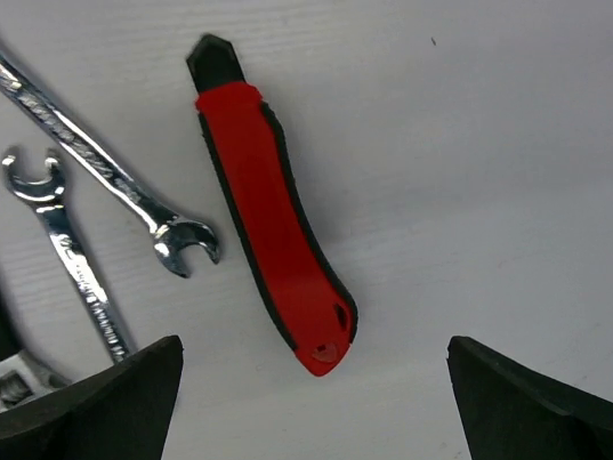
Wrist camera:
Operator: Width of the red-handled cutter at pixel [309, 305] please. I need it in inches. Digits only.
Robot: 1.1
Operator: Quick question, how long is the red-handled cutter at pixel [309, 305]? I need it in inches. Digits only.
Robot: 6.2
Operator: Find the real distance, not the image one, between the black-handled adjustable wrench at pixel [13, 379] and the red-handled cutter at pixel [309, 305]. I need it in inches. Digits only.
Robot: 5.8
